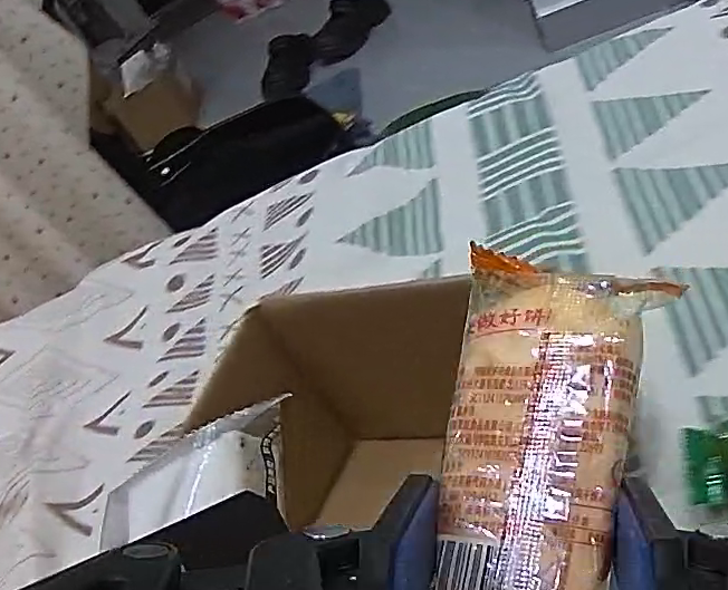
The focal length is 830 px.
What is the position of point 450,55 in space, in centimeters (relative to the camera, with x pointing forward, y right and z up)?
(170.6, 17.3, 50.7)

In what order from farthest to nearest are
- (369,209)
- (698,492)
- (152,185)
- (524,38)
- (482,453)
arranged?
(524,38)
(152,185)
(369,209)
(698,492)
(482,453)

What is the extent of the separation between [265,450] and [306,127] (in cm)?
103.1

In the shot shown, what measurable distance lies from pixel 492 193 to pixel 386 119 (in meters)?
1.17

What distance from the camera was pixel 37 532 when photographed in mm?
502

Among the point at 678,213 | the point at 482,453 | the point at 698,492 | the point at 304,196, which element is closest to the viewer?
the point at 482,453

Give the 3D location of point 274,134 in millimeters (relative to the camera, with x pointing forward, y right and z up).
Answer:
(1233, -139, 238)

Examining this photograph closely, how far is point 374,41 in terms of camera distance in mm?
1934

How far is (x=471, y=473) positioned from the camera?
0.14m

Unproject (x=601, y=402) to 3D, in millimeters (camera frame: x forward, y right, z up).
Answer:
(136, 40, -18)

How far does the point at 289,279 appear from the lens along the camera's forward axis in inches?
22.12

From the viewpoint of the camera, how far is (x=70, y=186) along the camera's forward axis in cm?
95.8

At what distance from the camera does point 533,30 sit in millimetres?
1604

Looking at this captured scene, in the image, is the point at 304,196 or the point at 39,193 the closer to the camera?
the point at 304,196

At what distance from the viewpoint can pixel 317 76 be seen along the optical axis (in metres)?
1.93

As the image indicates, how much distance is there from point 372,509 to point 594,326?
25.4 centimetres

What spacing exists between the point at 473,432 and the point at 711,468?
171mm

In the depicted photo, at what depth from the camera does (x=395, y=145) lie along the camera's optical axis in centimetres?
59.9

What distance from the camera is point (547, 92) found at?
54.7cm

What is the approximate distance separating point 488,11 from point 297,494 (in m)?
1.57

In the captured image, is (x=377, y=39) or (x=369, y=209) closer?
(x=369, y=209)

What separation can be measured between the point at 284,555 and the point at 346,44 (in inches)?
76.26

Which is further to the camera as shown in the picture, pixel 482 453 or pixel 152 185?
pixel 152 185
